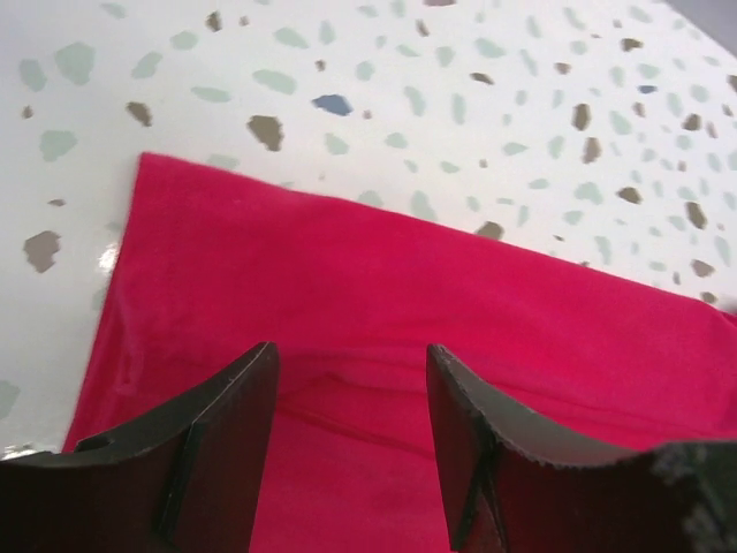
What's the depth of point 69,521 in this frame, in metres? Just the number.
0.051

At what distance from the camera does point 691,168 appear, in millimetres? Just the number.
318

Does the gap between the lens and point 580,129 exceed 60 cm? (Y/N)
N

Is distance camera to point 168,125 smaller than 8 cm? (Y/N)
N

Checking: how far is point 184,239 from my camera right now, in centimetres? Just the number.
19.7

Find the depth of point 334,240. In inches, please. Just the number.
8.6

